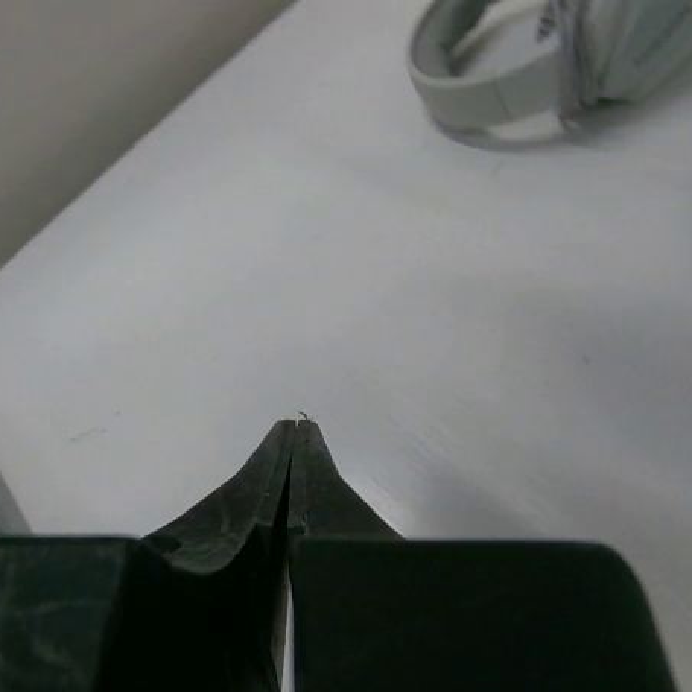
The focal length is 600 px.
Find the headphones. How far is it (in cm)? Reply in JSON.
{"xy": [568, 57], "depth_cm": 34.2}
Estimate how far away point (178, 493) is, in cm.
35.1
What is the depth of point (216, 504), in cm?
9.3
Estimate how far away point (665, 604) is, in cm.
23.3
